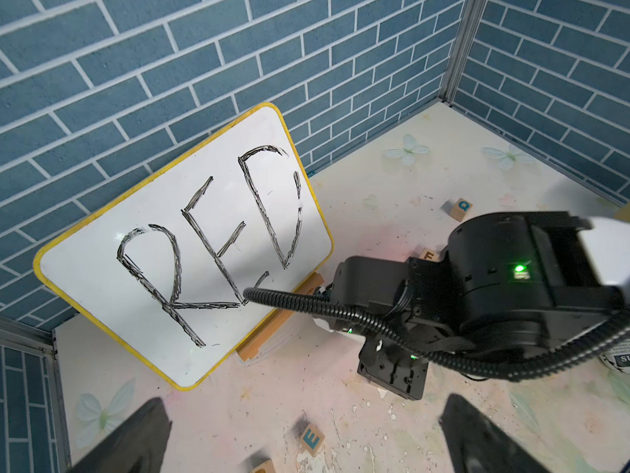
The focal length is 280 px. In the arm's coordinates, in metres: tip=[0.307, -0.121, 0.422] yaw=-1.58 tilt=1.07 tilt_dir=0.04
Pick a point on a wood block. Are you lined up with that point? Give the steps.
Wood block: pixel (311, 438)
Spot straight below the gripper: (329, 433)
Offset right in the picture ≈ -0.028 m
Offset up in the picture ≈ -0.006 m
Picture right, in the arm's axes = (cos(yaw), sin(yaw)) = (cos(-1.58), sin(-1.58)) = (-0.009, -1.000)
Picture up, in the arm's axes = (-sin(yaw), cos(yaw)) = (1.000, -0.009)
Move = offset right * picture right + offset up * picture up = -0.028 * (-0.009, -1.000) + (-0.006) * (1.000, -0.009) = (-0.006, 0.028) m
Goal = tip + move = (0.307, -0.121) + (-0.006, 0.028) = (0.301, -0.093) m
Distance to move = sqrt((-0.006)^2 + 0.028^2) = 0.029 m
Lined up (within 0.02 m)? 0.029 >= 0.02, so no
